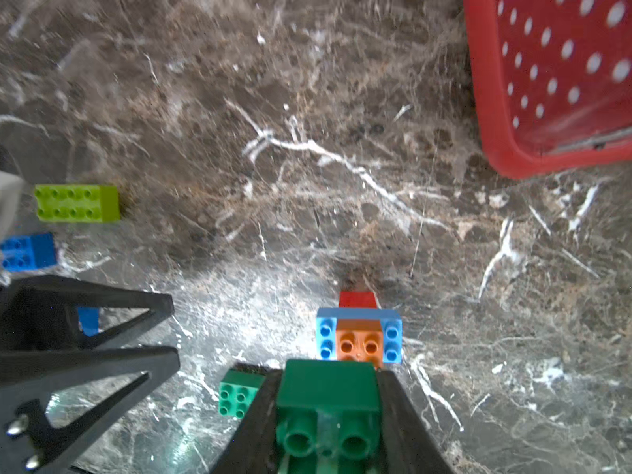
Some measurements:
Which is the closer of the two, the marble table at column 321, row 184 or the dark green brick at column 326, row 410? the dark green brick
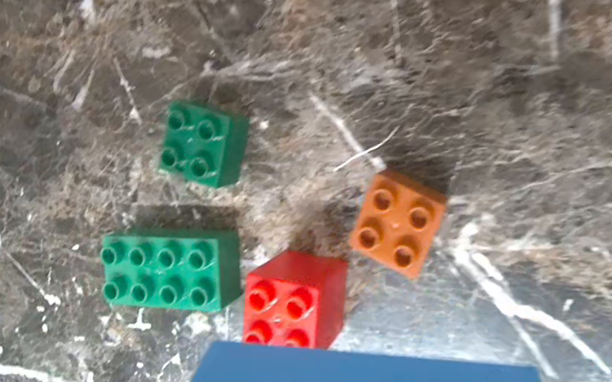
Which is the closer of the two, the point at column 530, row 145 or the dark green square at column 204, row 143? the point at column 530, row 145
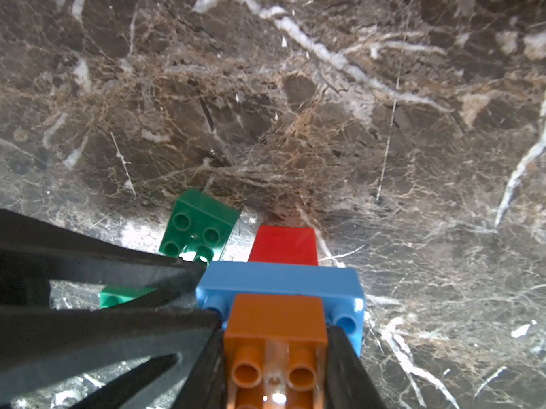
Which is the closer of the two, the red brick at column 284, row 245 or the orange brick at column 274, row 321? the orange brick
